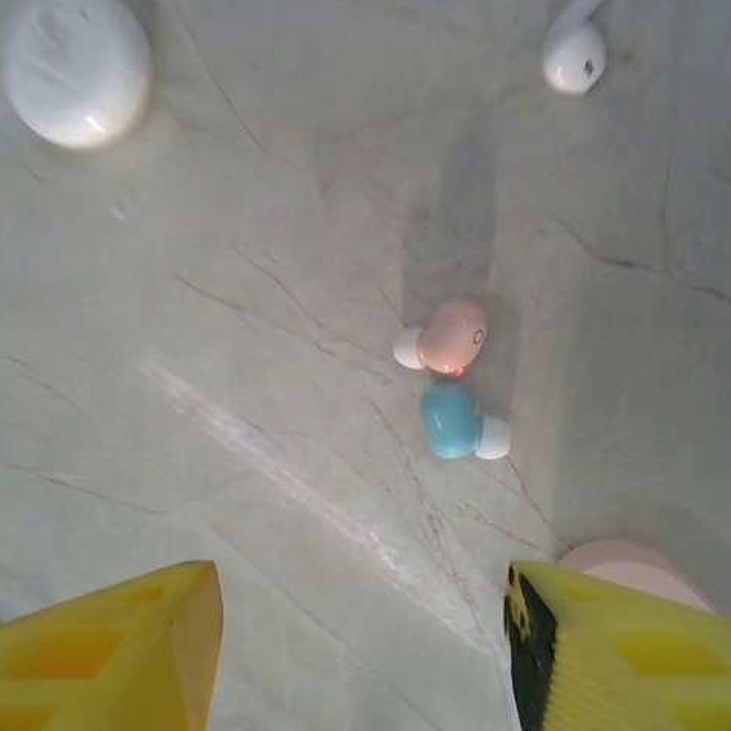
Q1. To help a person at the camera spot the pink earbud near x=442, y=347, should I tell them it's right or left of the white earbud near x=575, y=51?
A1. Left

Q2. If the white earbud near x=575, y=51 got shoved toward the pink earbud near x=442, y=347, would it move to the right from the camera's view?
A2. No

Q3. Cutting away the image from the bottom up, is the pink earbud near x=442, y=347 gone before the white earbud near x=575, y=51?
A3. Yes

